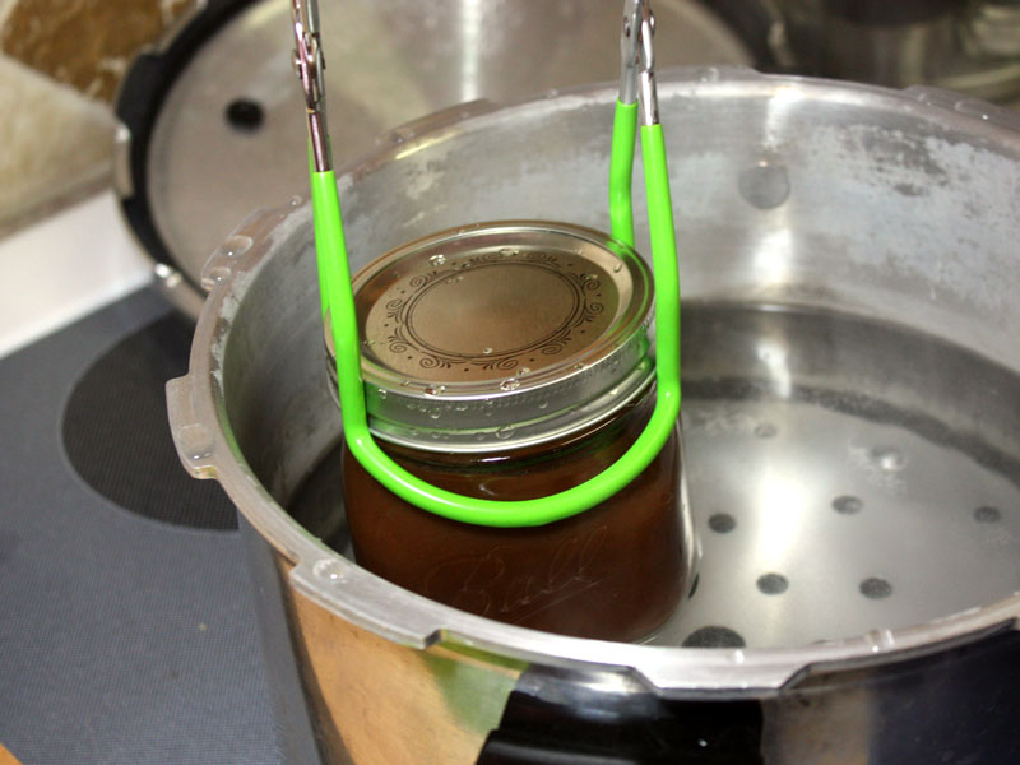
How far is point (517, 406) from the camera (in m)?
0.403
